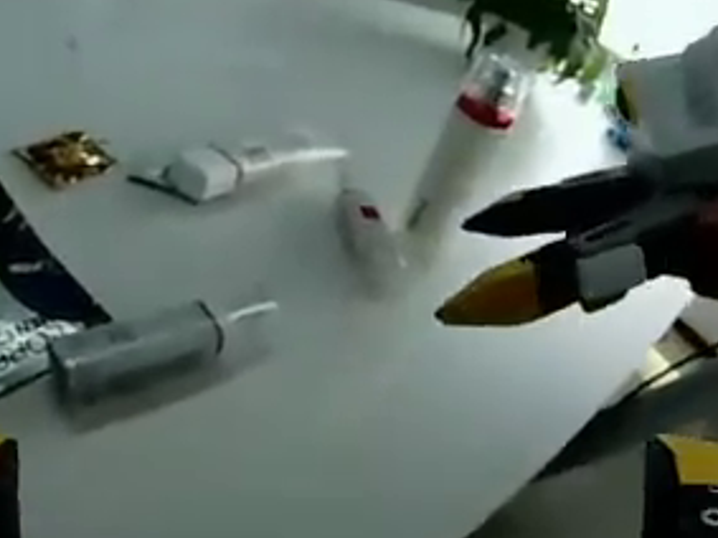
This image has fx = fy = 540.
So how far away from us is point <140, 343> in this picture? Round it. That's 24 cm.
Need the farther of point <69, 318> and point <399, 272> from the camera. Point <399, 272> is deeper.
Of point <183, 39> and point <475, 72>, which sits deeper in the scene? The more distant is point <183, 39>.
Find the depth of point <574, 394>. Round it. Around 36 cm.
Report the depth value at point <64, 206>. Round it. It's roughly 32 cm from the lens.
